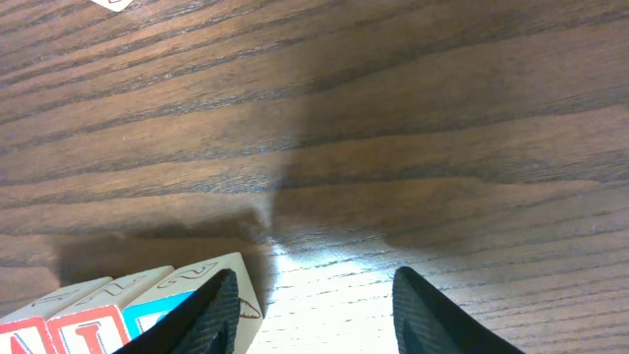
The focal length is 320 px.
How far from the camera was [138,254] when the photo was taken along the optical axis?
5.14 inches

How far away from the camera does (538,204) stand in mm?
102

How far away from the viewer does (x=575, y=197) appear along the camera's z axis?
0.327 ft

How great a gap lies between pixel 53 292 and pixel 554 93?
0.653 ft

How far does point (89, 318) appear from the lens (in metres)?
0.100

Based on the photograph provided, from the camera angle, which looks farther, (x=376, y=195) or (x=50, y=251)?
(x=50, y=251)

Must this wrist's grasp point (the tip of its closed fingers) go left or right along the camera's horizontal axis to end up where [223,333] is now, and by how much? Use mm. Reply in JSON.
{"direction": "left", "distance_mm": 23}

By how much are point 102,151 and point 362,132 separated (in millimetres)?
103

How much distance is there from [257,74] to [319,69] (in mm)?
23

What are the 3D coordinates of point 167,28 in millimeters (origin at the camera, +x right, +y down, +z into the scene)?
(-53, -54, 117)

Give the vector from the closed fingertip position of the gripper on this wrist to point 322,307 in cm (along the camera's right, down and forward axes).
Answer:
(0.4, 1.5, 2.5)

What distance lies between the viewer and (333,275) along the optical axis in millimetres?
117

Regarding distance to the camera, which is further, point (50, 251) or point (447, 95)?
point (50, 251)

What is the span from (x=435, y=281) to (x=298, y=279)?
49mm

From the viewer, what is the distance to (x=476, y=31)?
3.88 inches

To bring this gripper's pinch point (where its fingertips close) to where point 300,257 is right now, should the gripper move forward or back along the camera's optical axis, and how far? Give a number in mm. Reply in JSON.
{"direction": "forward", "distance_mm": 24}

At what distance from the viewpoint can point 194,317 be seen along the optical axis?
0.223 feet

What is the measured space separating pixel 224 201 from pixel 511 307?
108mm

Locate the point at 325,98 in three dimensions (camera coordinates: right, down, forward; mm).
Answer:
(5, -26, 109)

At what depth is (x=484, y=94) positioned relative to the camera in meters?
0.101

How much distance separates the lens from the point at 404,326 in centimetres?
8.1

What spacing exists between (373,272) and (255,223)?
1.85 inches

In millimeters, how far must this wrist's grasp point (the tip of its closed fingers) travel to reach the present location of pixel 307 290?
26

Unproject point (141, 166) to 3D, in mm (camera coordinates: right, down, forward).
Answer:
(-67, -4, 125)
